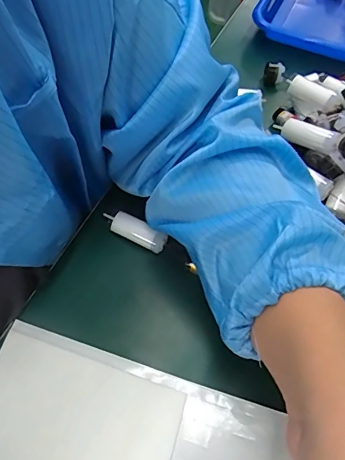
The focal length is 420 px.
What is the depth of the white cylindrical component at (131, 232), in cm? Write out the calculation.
Endpoints: (103, 214), (164, 245)
Actual size ≈ 6.1 cm
Apparent size = √((164 - 103)² + (245 - 214)²) = 68 px
Depth = focal length × actual size / apparent size = 420 × 6.1 / 68 = 37.7 cm
